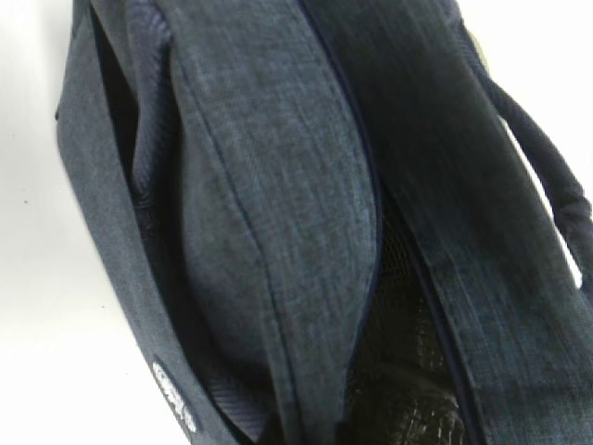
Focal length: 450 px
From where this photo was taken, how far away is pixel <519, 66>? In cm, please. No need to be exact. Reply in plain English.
The range from the camera to pixel <519, 66> is 41 centimetres.

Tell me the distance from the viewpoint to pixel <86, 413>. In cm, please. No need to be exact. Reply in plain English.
The camera is separated from pixel <86, 413> by 28 centimetres.

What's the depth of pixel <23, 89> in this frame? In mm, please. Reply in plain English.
Looking through the camera, pixel <23, 89> is about 281 millimetres away.

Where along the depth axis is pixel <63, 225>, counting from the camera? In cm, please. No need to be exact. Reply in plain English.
The range from the camera to pixel <63, 225> is 28 centimetres.

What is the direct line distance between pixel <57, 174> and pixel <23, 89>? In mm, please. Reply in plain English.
The estimated distance from pixel <23, 89> to pixel <57, 174> is 56 millimetres.

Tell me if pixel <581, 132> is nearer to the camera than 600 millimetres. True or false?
True

